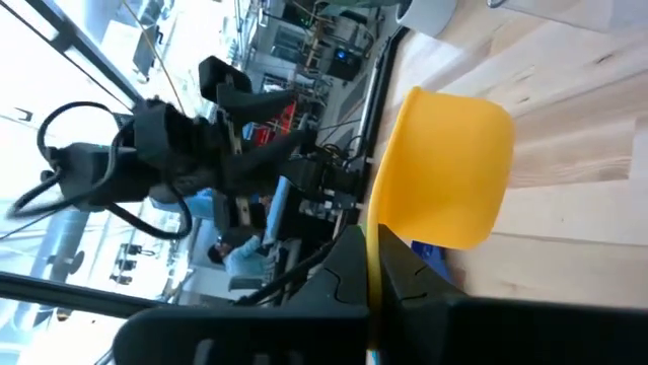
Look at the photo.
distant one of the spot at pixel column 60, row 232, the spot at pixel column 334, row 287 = spot at pixel column 60, row 232
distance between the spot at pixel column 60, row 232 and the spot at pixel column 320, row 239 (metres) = 3.586
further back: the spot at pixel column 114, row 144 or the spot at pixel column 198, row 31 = spot at pixel column 198, row 31
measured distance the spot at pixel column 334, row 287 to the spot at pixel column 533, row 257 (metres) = 0.272
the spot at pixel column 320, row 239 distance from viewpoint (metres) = 1.160
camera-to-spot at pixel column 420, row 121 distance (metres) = 0.120
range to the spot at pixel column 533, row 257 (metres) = 0.270
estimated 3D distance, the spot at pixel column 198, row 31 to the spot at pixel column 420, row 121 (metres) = 5.302
